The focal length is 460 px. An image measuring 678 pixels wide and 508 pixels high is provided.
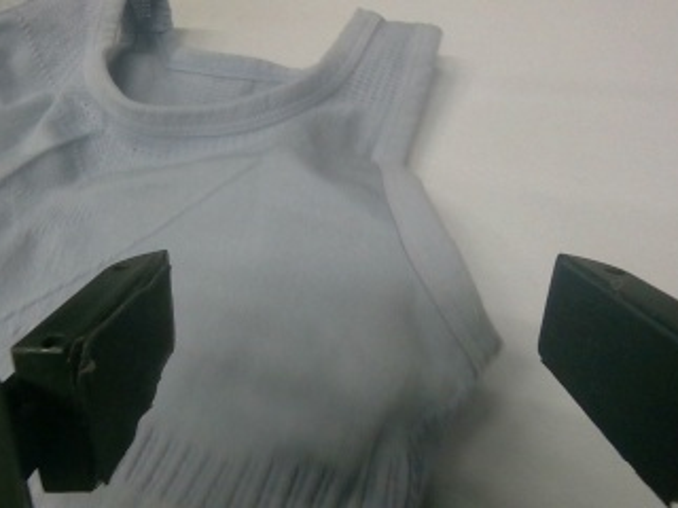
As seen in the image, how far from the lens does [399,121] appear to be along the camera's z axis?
0.752ft

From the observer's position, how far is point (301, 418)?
135 mm

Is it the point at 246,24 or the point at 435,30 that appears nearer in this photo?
the point at 435,30

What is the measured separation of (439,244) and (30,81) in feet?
0.809

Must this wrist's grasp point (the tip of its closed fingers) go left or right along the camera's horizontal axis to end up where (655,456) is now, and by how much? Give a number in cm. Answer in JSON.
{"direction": "right", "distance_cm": 4.6}

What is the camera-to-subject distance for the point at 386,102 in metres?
0.237

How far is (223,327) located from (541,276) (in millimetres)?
119

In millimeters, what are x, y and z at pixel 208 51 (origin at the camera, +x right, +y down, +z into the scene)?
(-79, -123, 274)

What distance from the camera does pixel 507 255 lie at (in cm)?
18.4

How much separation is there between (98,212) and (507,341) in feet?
0.591

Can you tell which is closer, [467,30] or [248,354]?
[248,354]

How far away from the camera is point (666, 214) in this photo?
18.9cm

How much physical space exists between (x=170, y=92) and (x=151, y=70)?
0.94 inches

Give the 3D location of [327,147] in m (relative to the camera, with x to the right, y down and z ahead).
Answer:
(-0.006, -0.051, 0.219)

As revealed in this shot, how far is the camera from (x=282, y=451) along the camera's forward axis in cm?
12.9

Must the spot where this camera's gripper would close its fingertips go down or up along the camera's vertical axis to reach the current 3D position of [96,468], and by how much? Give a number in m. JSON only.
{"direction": "down", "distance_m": 0.022}

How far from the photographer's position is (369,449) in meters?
0.129

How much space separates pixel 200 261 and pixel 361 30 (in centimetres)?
16.2

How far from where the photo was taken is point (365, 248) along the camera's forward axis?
179 mm

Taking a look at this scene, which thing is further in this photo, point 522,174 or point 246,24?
point 246,24

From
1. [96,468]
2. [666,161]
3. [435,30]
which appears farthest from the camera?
[435,30]

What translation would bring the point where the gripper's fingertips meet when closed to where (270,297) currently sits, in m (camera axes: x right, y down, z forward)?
(-0.027, 0.007, 0.055)

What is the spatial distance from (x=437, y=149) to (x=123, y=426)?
0.611 ft

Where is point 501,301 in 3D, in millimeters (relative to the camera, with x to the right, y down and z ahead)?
(59, 17, 172)

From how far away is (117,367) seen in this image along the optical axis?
0.067 m

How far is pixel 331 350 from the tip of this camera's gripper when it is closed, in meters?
0.045

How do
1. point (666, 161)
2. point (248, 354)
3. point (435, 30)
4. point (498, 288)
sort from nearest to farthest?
point (248, 354) → point (498, 288) → point (666, 161) → point (435, 30)
